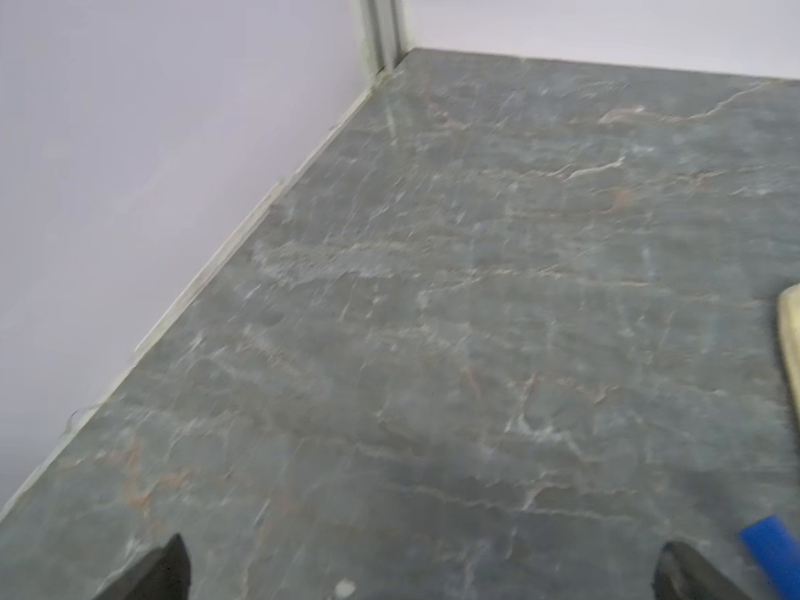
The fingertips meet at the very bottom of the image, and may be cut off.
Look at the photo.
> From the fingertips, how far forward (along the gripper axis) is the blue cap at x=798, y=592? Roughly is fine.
3cm
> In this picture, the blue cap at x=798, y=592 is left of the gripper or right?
right
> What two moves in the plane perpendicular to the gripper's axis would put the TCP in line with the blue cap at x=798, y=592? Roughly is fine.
right by 12cm, down by 5cm
